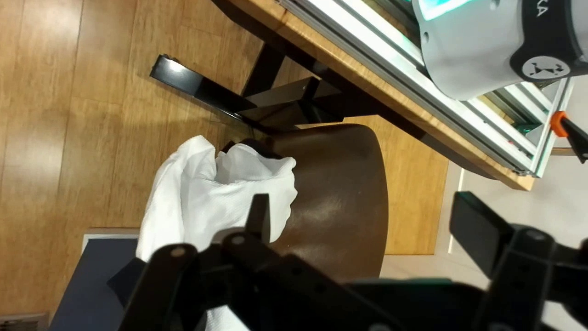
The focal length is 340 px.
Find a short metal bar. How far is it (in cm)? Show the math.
Pixel: (270, 58)
Edges: (252, 68), (275, 78)
Apparent span = sqrt((275 - 252)^2 + (78 - 68)^2) = 25 px
True span: about 8.2 cm
Depth = focal length * true span / apparent span = 340 * 8.2 / 25 = 111.5 cm
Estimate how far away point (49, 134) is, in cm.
99.5
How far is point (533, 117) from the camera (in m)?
0.51
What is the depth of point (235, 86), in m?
1.24
